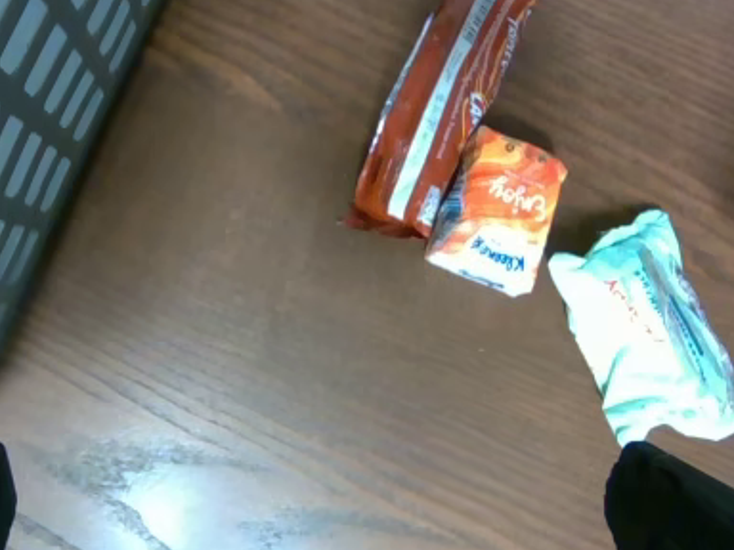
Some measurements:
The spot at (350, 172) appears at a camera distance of 13.4 in.
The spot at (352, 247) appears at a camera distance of 13.3 in.
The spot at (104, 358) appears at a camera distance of 12.5 in.
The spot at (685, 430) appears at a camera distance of 12.8 in.
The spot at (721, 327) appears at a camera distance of 14.1 in.
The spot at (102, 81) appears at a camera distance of 10.8 in.
